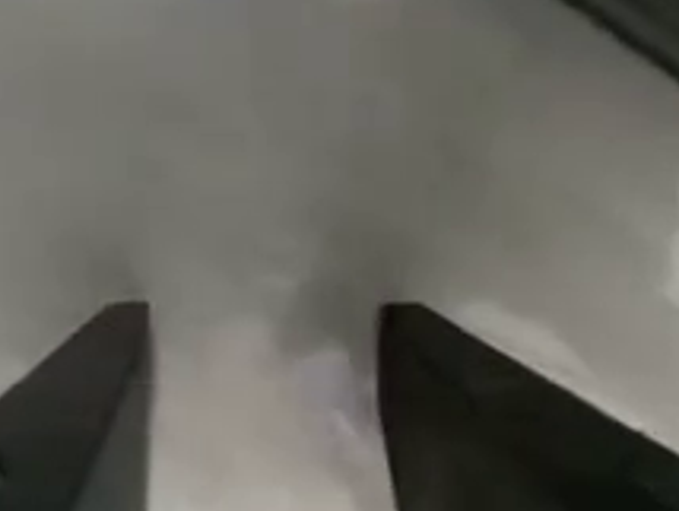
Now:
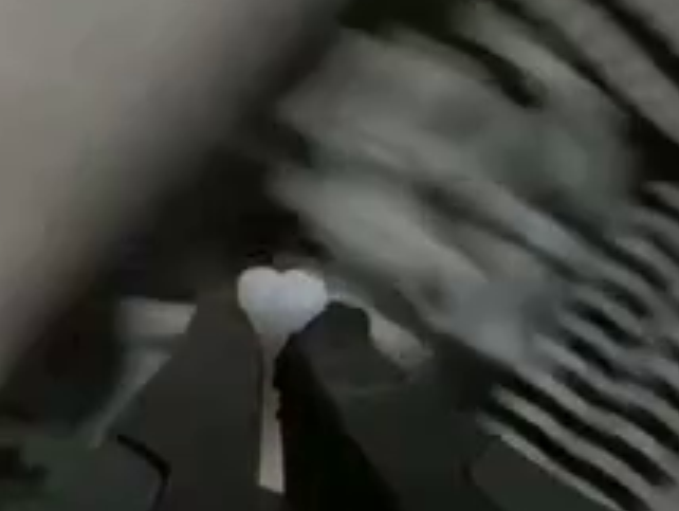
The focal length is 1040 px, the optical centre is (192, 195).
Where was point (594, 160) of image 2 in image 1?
out of view
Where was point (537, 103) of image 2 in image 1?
out of view
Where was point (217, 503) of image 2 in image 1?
on the gripper
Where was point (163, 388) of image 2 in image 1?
on the gripper
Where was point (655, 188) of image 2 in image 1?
out of view
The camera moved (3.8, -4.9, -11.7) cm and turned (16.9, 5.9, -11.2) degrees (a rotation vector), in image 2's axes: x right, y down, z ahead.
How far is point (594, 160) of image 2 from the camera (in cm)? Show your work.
In image 1: out of view, so can't triangulate
Depth by eye ≈ 23.1 cm
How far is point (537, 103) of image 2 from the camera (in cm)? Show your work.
In image 1: out of view, so can't triangulate
Depth by eye ≈ 23.0 cm
